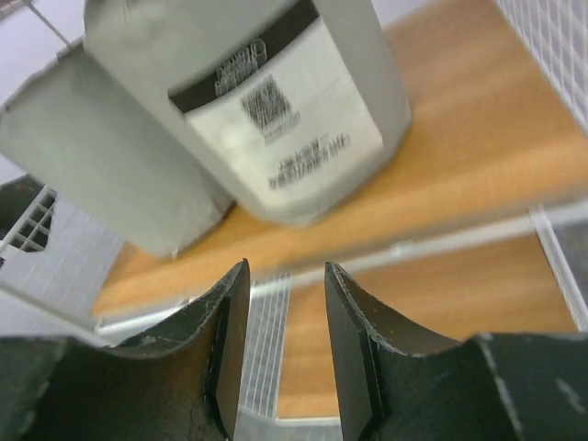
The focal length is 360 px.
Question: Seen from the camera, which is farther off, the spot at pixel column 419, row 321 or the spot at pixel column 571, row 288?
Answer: spot at pixel column 419, row 321

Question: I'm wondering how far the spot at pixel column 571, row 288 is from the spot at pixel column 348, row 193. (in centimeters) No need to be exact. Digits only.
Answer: 27

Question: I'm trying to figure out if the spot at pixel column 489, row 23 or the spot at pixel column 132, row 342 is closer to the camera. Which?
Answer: spot at pixel column 132, row 342

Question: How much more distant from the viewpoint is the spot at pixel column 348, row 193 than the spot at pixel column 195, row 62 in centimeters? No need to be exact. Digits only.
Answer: 5

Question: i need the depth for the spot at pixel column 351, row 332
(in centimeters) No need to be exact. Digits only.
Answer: 9

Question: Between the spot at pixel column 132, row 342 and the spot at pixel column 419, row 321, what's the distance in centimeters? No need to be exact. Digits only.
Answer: 34

